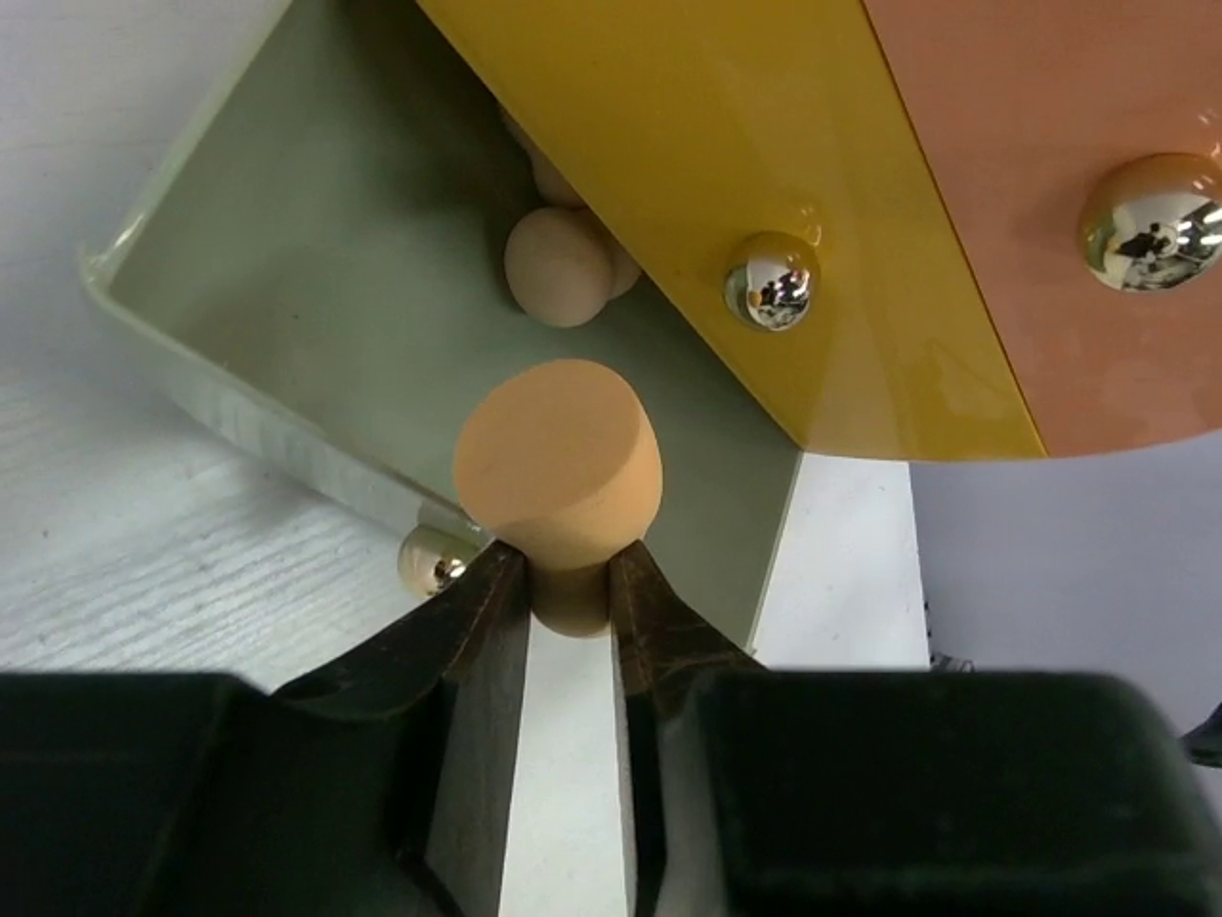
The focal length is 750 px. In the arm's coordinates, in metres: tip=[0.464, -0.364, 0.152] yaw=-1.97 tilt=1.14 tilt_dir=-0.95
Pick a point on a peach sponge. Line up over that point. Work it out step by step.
Peach sponge: at (558, 474)
Where the gripper would land: (284, 519)
Offset right in the picture ≈ -0.016 m, ignoring height (the point only appears right of the landing spot because of the viewpoint)
Offset up in the picture ≈ 0.016 m
Picture right, in the arm's axes = (cos(yaw), sin(yaw)) = (cos(-1.97), sin(-1.97)) = (-0.389, -0.921)
Picture up, in the arm's axes = (-sin(yaw), cos(yaw)) = (0.921, -0.389)
Move = offset right × picture right + offset up × picture up = -0.016 × (-0.389, -0.921) + 0.016 × (0.921, -0.389) = (0.021, 0.009) m
Target = tip + move = (0.464, -0.364) + (0.021, 0.009) = (0.485, -0.355) m
Length of the move = √(0.021² + 0.009²) = 0.023 m
Lined up to begin with (within 0.02 m)? 0.023 ≥ 0.02, so no
